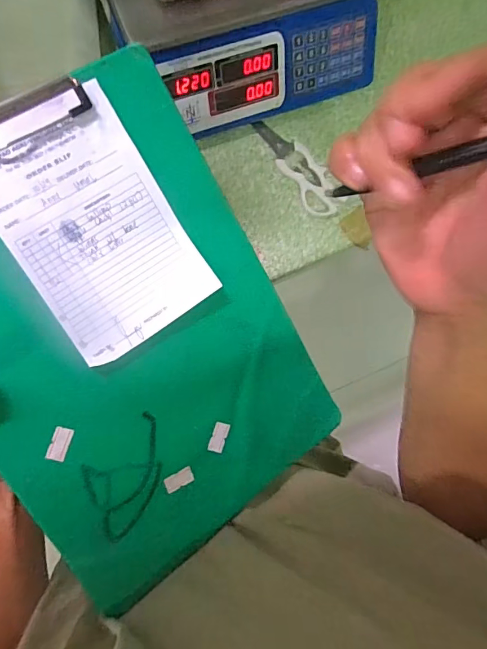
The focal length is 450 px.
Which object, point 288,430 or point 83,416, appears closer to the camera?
point 83,416

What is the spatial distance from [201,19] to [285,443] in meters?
0.464

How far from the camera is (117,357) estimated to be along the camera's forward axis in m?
0.302

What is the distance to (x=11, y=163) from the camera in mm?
260

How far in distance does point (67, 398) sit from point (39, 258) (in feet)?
0.306

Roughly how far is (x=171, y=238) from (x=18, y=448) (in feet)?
0.559

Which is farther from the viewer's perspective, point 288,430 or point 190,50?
point 190,50

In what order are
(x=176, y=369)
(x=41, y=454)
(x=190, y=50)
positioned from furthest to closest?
(x=190, y=50), (x=176, y=369), (x=41, y=454)

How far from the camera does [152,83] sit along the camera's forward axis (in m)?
0.293

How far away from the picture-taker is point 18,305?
0.276m

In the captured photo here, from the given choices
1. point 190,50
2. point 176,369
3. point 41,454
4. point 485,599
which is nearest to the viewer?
point 485,599

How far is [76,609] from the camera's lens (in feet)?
1.079

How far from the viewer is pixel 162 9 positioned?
1.525ft

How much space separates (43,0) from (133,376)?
0.547m

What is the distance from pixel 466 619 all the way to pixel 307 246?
0.459 metres

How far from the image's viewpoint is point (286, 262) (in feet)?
2.047

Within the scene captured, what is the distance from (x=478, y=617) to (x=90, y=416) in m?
0.238

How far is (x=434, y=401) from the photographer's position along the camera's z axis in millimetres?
312

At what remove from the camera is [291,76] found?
0.573m

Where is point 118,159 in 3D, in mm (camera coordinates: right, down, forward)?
(-85, -113, 290)

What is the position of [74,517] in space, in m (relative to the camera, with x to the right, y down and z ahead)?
(-0.113, 0.126, 0.304)

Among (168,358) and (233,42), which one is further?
(233,42)

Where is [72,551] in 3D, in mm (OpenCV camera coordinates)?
(-115, 149, 306)
